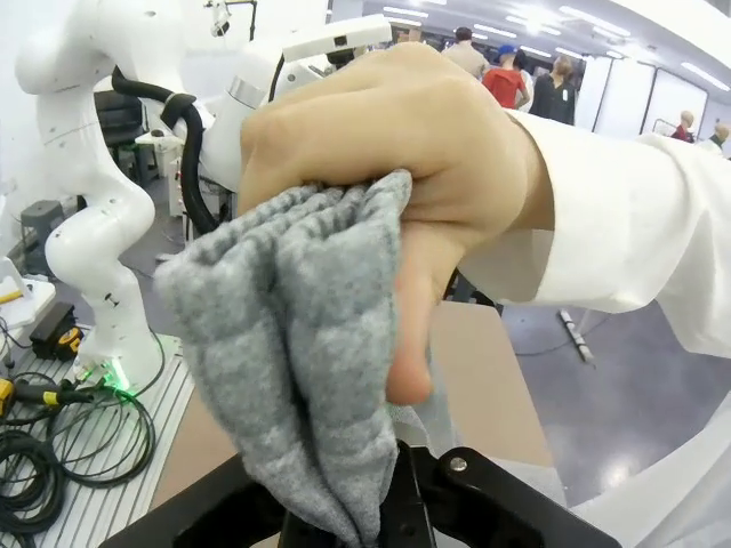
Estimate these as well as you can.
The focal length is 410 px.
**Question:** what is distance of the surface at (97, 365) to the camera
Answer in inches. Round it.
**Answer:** about 28 inches

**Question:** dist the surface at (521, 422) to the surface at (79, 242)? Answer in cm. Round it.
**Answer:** about 79 centimetres

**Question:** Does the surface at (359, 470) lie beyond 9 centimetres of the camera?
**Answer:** no

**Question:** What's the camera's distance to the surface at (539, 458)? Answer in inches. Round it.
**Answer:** about 23 inches

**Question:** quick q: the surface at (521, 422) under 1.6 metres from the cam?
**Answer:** yes

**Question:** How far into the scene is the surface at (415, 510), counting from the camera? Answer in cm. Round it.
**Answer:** about 8 centimetres

